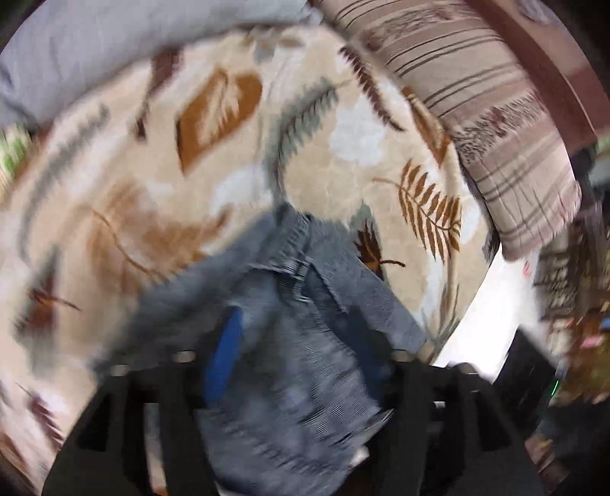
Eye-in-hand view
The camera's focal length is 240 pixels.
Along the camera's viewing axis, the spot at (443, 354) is 25.6 cm out.
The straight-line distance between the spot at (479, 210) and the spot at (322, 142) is 30.0 cm.
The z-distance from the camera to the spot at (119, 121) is 20.3 cm.
